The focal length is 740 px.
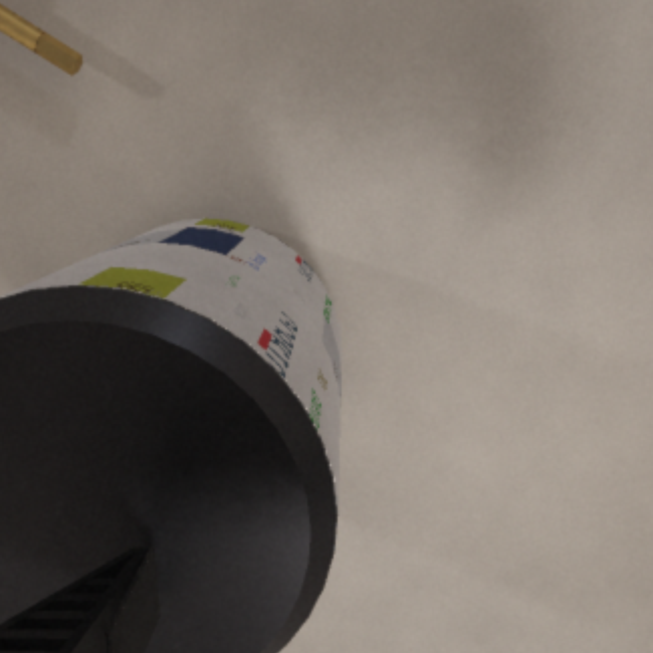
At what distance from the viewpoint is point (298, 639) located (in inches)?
9.53

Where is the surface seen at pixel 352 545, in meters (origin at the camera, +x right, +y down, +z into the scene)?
(0.008, 0.071, 0.233)

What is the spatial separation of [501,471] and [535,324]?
0.155 ft

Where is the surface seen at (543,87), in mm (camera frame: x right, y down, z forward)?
(58, -63, 200)

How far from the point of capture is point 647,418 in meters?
0.221

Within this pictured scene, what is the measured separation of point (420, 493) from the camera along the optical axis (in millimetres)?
228

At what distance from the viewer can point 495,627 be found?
9.42 inches

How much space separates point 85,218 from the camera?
0.694ft

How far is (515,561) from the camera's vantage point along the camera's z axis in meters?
0.233

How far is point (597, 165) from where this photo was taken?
0.670 ft

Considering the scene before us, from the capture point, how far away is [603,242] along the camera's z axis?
0.209 metres
